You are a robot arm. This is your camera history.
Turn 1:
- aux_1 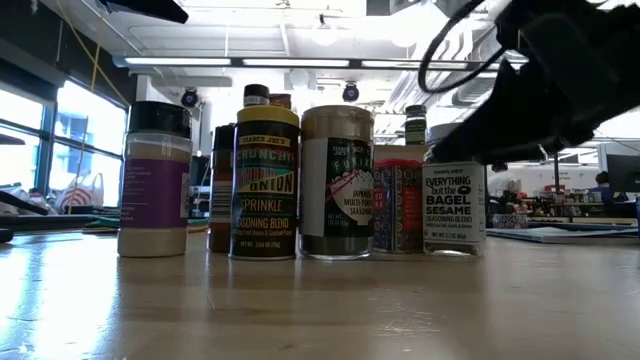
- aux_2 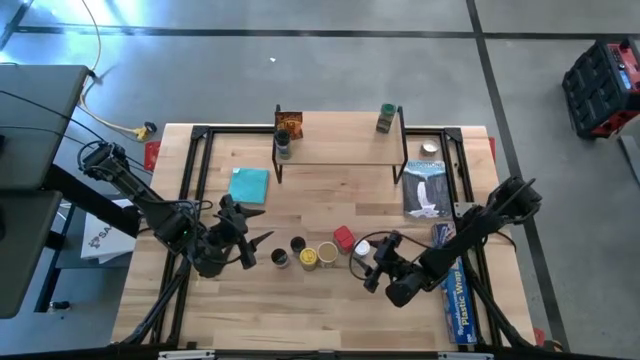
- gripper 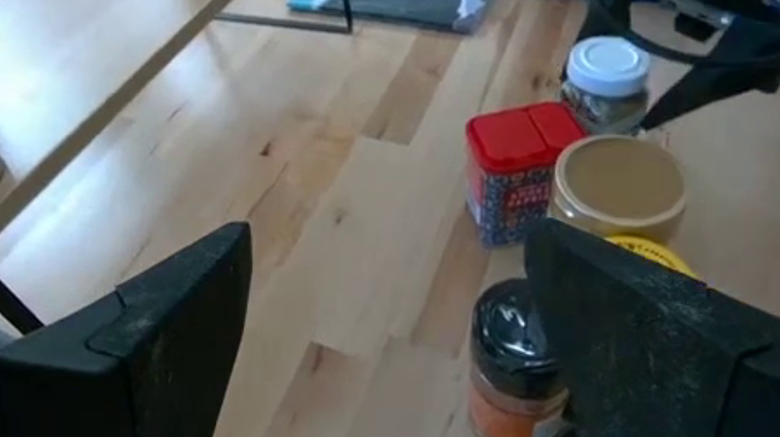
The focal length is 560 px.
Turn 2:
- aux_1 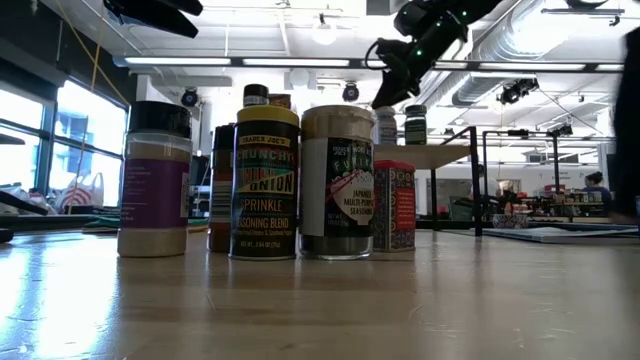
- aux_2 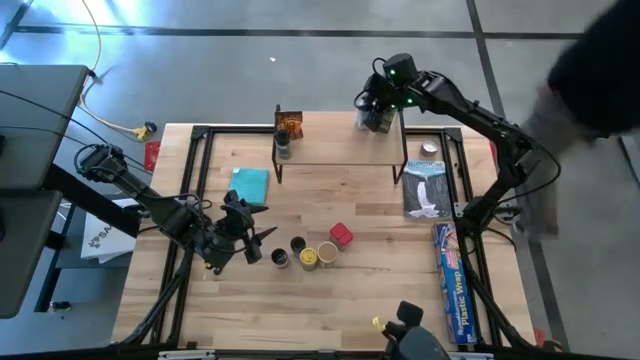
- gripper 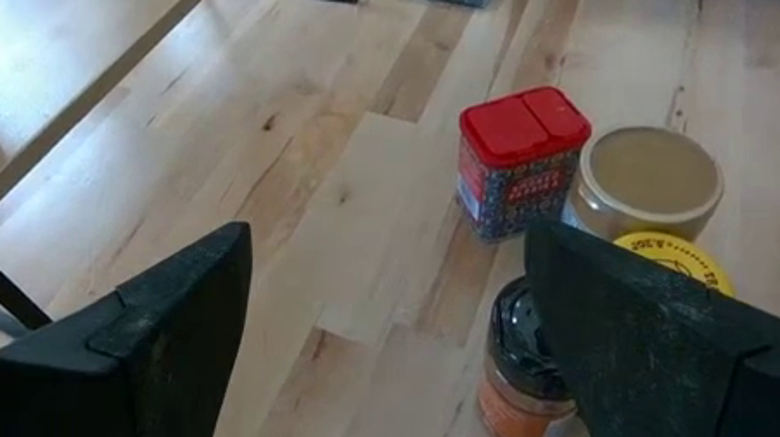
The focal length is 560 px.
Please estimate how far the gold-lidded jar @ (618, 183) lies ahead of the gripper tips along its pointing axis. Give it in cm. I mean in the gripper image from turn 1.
approximately 14.7 cm

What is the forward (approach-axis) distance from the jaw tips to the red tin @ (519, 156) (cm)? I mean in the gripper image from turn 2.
approximately 19.3 cm

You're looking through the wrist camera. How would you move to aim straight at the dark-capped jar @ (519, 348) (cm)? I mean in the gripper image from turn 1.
right 6.5 cm, then down 9.7 cm

